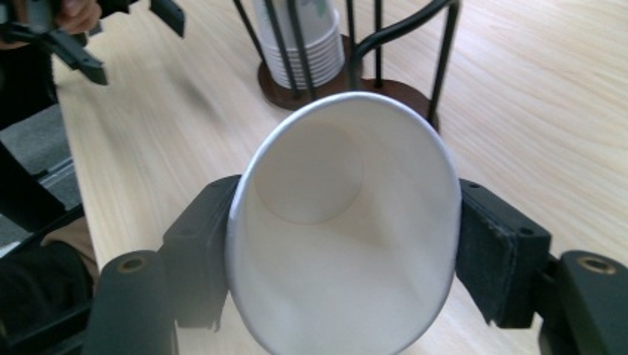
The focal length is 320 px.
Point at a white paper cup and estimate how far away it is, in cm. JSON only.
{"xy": [342, 225], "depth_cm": 15.5}
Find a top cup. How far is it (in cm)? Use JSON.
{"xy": [314, 25], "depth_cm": 25.5}
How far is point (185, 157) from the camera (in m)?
0.300
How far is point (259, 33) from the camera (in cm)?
27.3
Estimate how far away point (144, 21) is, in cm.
45.4
